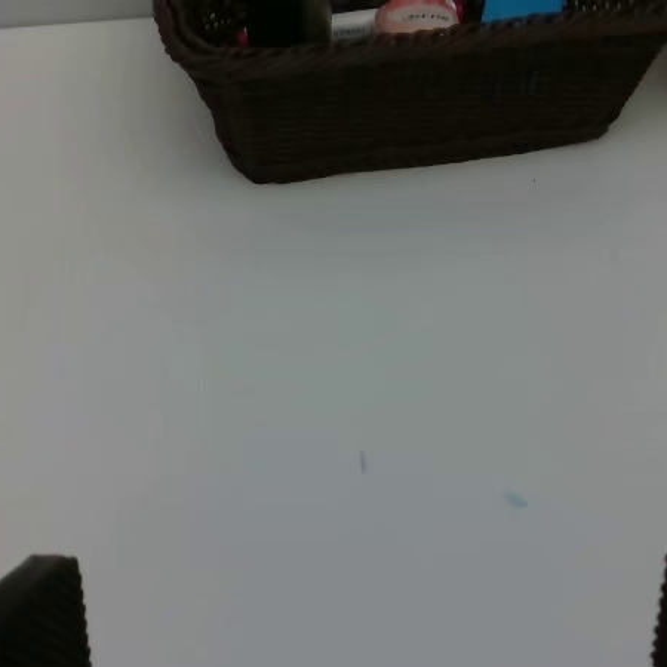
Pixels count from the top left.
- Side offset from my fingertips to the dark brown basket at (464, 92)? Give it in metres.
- It comes to 0.062 metres to the right.
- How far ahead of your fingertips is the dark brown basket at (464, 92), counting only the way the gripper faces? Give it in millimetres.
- Roughly 399 millimetres ahead of the tips.
